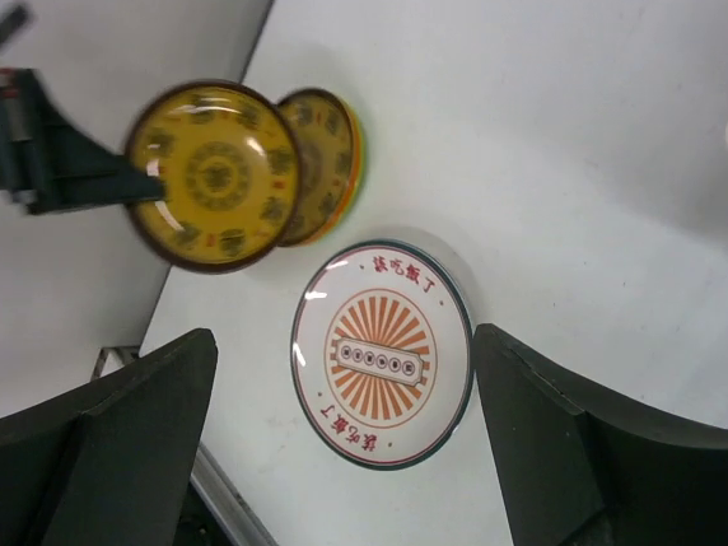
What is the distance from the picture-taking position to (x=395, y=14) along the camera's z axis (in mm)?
437

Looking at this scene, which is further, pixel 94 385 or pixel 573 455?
pixel 94 385

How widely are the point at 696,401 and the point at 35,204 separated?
44.1 cm

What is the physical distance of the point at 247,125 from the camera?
39.5 centimetres

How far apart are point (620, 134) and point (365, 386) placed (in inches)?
10.23

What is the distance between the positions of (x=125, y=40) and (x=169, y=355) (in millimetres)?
535

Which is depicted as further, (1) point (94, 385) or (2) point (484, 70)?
(2) point (484, 70)

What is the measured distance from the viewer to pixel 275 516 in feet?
1.57

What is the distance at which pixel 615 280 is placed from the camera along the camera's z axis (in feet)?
1.03

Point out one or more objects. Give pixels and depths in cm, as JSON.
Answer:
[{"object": "orange plate", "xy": [357, 153], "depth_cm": 42.9}]

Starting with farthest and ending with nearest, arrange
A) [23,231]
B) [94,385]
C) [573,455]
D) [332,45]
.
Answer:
1. [23,231]
2. [332,45]
3. [94,385]
4. [573,455]

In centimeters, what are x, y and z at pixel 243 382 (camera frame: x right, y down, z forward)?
(-12.5, 11.3, 52.1)

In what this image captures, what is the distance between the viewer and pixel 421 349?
1.256 ft

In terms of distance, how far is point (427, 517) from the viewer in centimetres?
38.0

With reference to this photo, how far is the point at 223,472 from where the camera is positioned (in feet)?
1.74

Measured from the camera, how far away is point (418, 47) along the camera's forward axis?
16.53 inches

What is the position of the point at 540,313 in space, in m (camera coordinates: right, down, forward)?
(0.119, 0.028, 0.341)

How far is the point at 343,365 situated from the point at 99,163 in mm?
247
